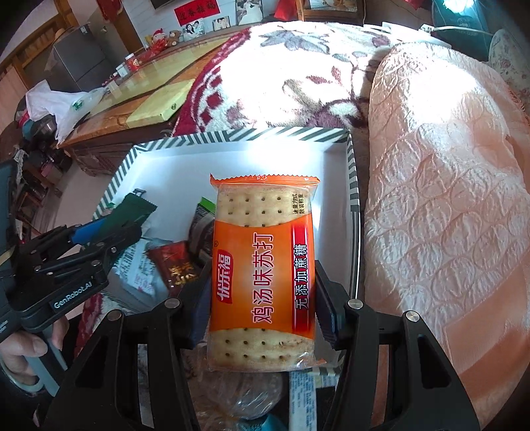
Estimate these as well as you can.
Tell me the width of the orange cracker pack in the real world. 5.1 centimetres
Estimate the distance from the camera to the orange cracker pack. 8.9 centimetres
